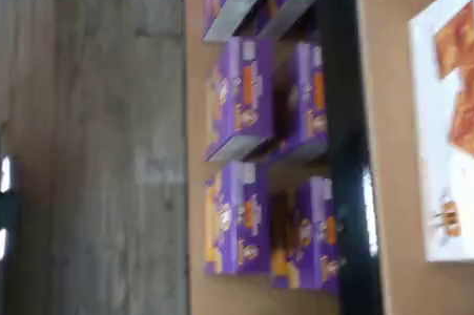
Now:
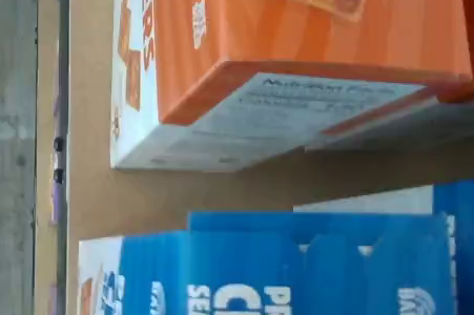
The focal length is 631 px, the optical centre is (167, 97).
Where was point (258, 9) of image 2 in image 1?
out of view
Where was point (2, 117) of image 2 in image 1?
[150, 160]
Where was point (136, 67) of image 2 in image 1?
out of view
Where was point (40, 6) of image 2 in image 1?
[189, 51]
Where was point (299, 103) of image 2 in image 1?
out of view
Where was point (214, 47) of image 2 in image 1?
out of view
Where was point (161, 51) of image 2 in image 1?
out of view
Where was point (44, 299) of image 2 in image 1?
out of view
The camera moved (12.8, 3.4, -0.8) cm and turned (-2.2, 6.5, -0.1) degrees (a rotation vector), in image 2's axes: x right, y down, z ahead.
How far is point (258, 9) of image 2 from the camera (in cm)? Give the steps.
Match in image 1: out of view, so can't triangulate
Depth ≈ 16.1 cm
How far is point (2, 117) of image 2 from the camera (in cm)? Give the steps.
Match in image 1: (150, 160)
Lens distortion: small
Corrected for the turn = (150, 160) rotated by (2.2, -6.5, 0.1) degrees = (78, 136)
Disparity in x = 78 - 2 = 76 px
Pixels from centre = 78 - 167 = -89 px
Depth = (focal length · move right - pixels from centre · move ahead) / disparity = (631 · 12.8 - (-89) · (-0.8)) / 76 = (8076.8 - 71.2) / 76 = 8005.6 / 76 = 105.3 cm
